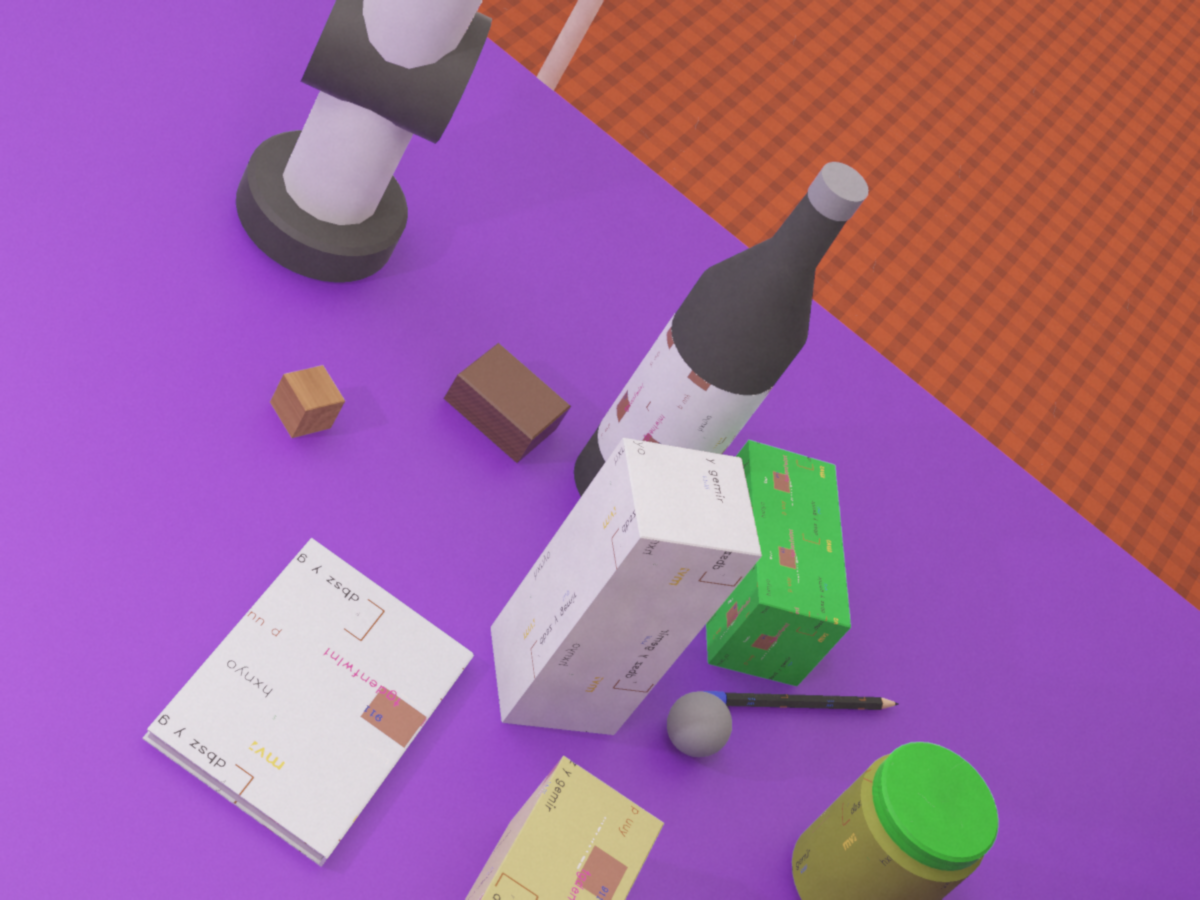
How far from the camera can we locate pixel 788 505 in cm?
139.3

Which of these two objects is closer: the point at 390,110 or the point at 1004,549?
the point at 390,110

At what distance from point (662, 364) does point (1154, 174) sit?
2.324 meters

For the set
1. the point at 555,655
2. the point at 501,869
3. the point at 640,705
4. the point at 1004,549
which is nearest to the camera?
the point at 501,869

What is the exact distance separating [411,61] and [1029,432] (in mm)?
1773

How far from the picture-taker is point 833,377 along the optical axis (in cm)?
160.3

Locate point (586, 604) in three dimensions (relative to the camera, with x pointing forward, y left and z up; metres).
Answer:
(1.200, 0.007, -0.085)

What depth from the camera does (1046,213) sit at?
326.9 cm

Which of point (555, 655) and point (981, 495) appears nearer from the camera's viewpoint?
point (555, 655)

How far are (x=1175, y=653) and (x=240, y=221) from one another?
73.5 cm

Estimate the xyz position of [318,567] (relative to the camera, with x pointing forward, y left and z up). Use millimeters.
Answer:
(1285, 167, -70)

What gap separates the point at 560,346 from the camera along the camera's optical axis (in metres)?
1.502

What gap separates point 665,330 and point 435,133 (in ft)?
0.621

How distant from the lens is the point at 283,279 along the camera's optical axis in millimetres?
1430

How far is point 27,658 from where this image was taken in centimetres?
117.9

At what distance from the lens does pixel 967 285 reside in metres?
3.076

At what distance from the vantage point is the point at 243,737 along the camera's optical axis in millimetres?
1193
